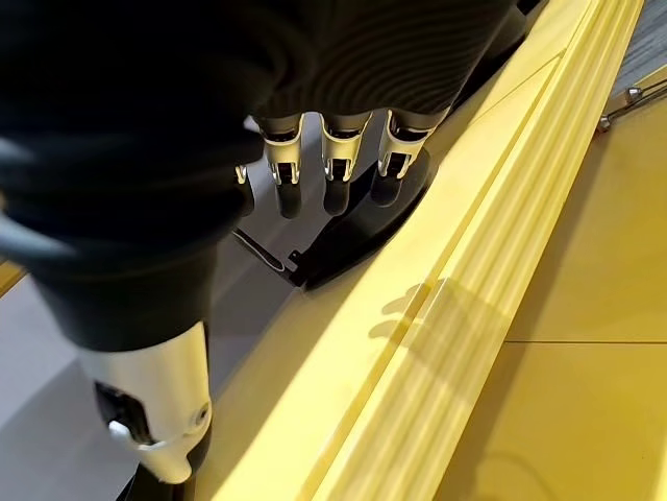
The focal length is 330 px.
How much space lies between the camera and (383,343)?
18.1 cm

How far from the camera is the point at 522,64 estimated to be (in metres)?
0.35

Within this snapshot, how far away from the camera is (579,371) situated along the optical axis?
37.5 centimetres

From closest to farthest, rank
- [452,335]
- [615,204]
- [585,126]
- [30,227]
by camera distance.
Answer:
1. [30,227]
2. [452,335]
3. [585,126]
4. [615,204]

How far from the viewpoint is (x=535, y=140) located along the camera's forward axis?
0.755ft

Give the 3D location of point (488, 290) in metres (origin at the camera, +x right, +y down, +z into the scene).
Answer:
(0.101, 0.014, 0.195)

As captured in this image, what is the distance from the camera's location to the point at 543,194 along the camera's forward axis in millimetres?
225

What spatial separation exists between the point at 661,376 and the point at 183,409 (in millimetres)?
431

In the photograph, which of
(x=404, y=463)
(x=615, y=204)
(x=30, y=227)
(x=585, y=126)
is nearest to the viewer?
(x=30, y=227)

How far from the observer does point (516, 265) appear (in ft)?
0.68

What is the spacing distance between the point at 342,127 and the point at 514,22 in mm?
465

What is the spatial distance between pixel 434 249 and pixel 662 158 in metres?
0.53

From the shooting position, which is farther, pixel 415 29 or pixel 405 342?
pixel 405 342

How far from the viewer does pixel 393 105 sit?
8.7cm

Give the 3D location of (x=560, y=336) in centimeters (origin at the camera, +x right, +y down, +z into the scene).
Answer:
(31.2, 9.0, 42.5)

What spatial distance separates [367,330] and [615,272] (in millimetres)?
413

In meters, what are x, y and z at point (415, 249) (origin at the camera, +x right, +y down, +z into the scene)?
(0.071, -0.012, 0.240)

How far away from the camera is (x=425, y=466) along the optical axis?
0.529 ft

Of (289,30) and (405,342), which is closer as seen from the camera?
(289,30)

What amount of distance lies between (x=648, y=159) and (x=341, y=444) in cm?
65.1

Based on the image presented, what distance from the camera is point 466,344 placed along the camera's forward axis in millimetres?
183

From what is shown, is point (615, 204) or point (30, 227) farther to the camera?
point (615, 204)

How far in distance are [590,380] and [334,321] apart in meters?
0.30
